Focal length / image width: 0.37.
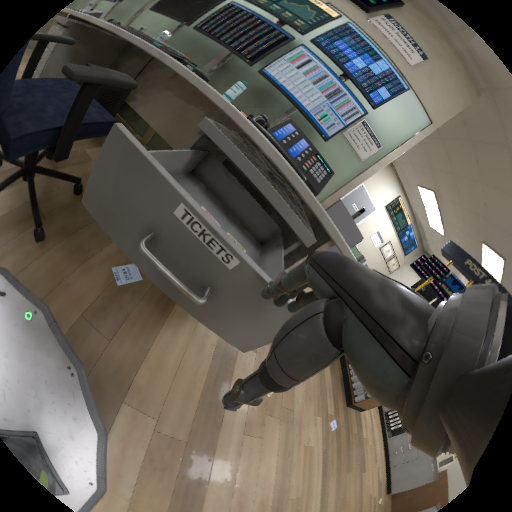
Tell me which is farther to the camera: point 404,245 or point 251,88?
point 404,245

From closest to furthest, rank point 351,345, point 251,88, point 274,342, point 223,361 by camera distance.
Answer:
point 351,345 → point 274,342 → point 223,361 → point 251,88

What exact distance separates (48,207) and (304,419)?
1.883 m

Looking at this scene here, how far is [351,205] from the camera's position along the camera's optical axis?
421.1 centimetres

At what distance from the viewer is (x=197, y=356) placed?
0.734 metres

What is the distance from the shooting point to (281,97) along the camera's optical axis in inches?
36.03

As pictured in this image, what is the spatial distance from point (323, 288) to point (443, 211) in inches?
180.68

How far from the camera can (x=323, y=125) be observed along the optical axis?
0.749 meters

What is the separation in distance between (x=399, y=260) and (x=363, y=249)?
1.490 meters

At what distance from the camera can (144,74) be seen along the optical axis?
78.0 centimetres

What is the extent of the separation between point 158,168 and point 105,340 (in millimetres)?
624

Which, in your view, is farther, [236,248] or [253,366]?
[253,366]

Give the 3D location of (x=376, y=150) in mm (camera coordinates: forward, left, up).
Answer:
(982, -836, 732)

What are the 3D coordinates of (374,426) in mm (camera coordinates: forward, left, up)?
(1682, -1878, -2702)

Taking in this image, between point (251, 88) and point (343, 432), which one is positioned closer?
point (251, 88)

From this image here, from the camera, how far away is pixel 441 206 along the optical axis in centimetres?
243.9

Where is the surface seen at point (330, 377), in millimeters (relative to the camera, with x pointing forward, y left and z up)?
(1558, -765, -1247)

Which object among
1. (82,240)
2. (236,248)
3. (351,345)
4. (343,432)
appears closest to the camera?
(351,345)

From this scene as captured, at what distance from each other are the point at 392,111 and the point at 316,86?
707 mm

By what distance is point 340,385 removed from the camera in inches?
63.90

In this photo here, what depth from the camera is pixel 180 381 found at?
1.952ft

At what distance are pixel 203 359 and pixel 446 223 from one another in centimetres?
480.7

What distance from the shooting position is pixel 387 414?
1.991 metres
